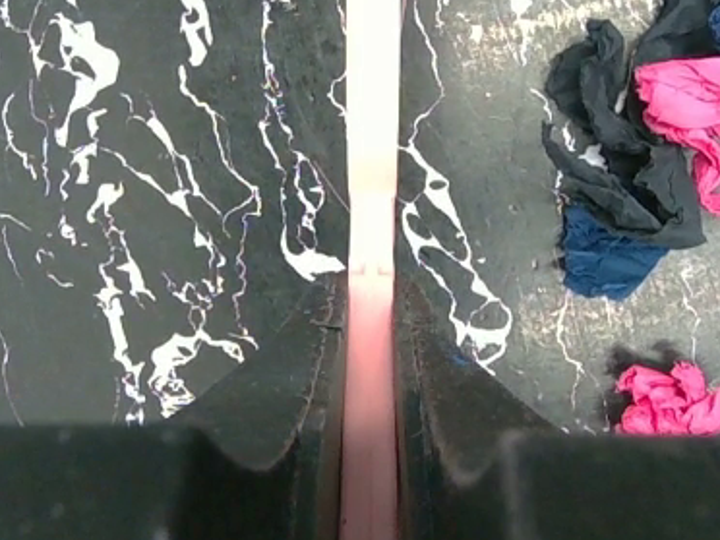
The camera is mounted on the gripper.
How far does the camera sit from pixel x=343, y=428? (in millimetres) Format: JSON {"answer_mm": 114}
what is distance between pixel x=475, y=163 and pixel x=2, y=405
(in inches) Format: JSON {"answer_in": 10.0}
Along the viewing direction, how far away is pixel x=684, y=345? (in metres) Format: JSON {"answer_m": 0.320}
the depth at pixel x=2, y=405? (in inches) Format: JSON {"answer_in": 14.8}
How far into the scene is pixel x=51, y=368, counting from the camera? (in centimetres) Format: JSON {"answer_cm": 36.8}
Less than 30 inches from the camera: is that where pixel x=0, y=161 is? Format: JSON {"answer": true}
